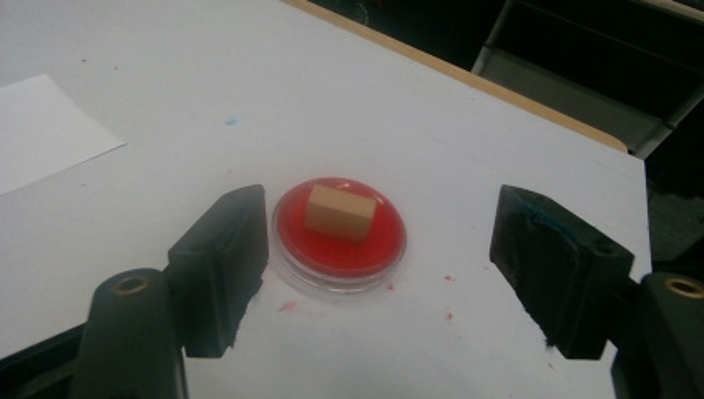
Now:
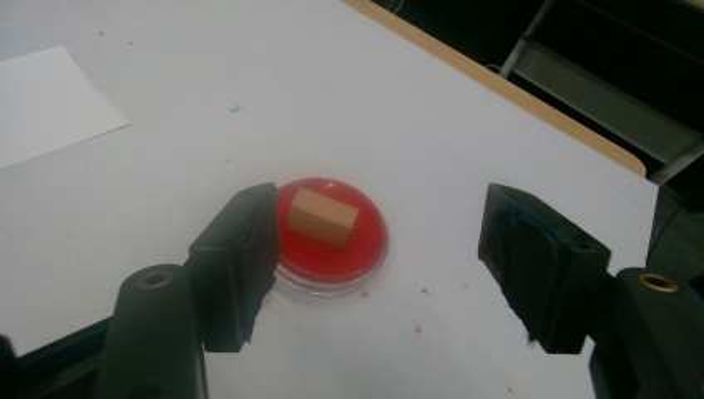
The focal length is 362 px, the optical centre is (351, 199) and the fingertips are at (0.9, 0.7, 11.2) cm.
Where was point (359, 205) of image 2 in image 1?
[374, 199]
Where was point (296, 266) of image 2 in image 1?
[314, 263]
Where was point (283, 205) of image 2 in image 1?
[296, 205]
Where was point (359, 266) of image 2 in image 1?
[380, 260]
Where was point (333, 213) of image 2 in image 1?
[351, 206]
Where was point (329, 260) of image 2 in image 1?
[348, 254]
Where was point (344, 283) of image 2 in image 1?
[365, 278]
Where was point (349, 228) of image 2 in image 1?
[370, 219]
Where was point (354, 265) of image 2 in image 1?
[375, 258]
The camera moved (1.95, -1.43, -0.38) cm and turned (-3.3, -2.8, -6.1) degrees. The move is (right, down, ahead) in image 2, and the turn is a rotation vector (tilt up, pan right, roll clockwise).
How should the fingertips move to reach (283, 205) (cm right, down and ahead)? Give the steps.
Match in image 1: (296, 205)
Lens distortion: small
Corrected for the turn = (296, 205) rotated by (3.3, 2.8, 6.1) degrees = (315, 179)
Shift in x = 315 - 283 = 32 px
Pixels from centre = 315 - 351 = -36 px
Depth = (focal length * move right - pixels from centre * move ahead) / shift = (362 * 1.95 - (-36) * (-0.38)) / 32 = (705.9 - 13.68) / 32 = 692.22 / 32 = 21.6 cm
Right of the camera = (x - centre x) * depth / focal length = (283 - 351) * 21.6 / 362 = -4.1 cm
Down from the camera = (y - centre y) * depth / focal length = (205 - 199) * 21.6 / 362 = 0.4 cm
From the fingertips = (right, down, depth) - fingertips = (-4.1, 0.4, 21.6) - (0.9, 0.7, 11.2) = (-5.0, -0.3, 10.4) cm
Would closing now pinch that exact spot? no
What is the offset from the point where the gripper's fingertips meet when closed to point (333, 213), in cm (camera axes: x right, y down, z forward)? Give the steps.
Match in image 1: (351, 206)
Lens distortion: small
Corrected for the turn = (351, 206) rotated by (3.3, 2.8, 6.1) degrees = (369, 186)
Shift in x = 369 - 333 = 36 px
Pixels from centre = 369 - 351 = 18 px
Depth = (focal length * move right - pixels from centre * move ahead) / shift = (362 * 1.95 - 18 * (-0.38)) / 36 = (705.9 - (-6.84)) / 36 = 712.74 / 36 = 19.8 cm
Right of the camera = (x - centre x) * depth / focal length = (333 - 351) * 19.8 / 362 = -1.0 cm
Down from the camera = (y - centre y) * depth / focal length = (213 - 199) * 19.8 / 362 = 0.8 cm
From the fingertips = (right, down, depth) - fingertips = (-1.0, 0.8, 19.8) - (0.9, 0.7, 11.2) = (-1.9, 0.1, 8.6) cm
Would closing now pinch that exact spot? no
